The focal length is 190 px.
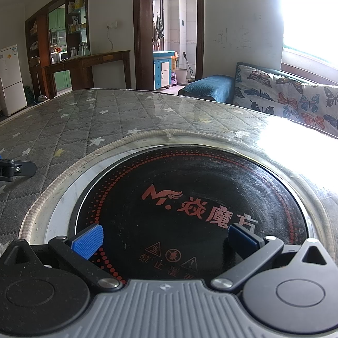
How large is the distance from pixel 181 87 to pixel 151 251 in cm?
356.1

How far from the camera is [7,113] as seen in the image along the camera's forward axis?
8.972ft

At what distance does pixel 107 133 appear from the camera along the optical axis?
0.29 metres

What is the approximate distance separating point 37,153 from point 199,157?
239 mm

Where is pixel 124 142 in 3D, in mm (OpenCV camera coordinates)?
(-63, -39, 265)

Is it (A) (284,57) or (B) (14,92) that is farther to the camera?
(B) (14,92)

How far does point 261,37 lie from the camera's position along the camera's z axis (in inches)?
52.43

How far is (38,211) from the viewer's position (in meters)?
0.16

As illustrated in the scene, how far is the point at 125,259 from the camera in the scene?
130 mm

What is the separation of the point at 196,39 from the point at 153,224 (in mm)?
2012

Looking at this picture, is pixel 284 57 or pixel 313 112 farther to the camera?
pixel 284 57

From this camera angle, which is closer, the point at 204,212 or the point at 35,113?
the point at 204,212

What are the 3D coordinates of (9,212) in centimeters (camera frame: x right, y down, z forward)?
(-17.2, 4.5, 15.1)

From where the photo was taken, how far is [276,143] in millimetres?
283

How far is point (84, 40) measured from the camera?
97.35 inches

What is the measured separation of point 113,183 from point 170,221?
7.7cm

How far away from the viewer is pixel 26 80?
3254 millimetres
